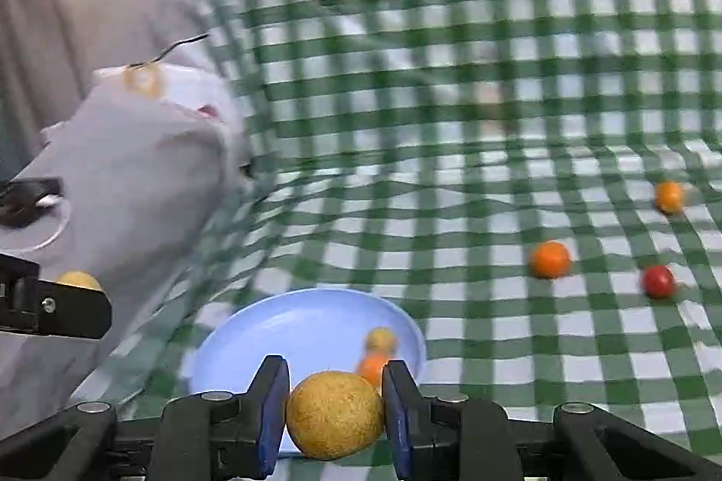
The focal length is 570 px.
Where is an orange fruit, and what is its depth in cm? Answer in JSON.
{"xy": [548, 260], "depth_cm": 53.5}
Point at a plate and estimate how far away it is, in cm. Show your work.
Pixel: (317, 328)
Edge pixels: (201, 345), (419, 331)
Span in pixels = sqrt((419 - 201)^2 + (345 - 331)^2) = 218 px
Physical span: about 19.7 cm
Distance from the camera = focal length * physical span / span in pixels = 570 * 19.7 / 218 = 51.5 cm
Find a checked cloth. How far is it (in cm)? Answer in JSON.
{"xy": [468, 62], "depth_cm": 76.1}
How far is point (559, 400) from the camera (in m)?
0.41
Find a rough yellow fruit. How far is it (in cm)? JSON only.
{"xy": [334, 413], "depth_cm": 12.6}
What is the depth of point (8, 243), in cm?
46.1
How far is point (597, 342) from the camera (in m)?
0.45
